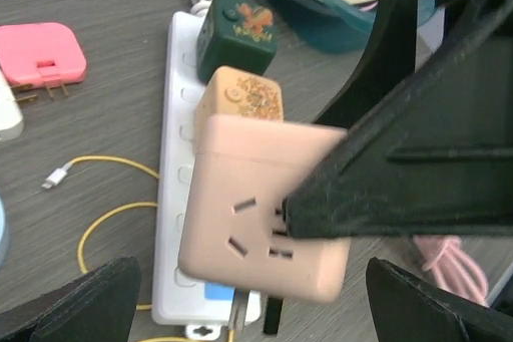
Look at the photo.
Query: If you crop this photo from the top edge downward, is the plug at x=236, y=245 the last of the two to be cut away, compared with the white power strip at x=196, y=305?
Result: no
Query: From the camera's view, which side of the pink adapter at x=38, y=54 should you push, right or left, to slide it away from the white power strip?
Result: right
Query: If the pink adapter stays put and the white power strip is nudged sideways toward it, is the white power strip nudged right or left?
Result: left
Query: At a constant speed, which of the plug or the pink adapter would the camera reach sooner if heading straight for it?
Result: the plug
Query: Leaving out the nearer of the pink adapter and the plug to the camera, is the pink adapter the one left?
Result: yes
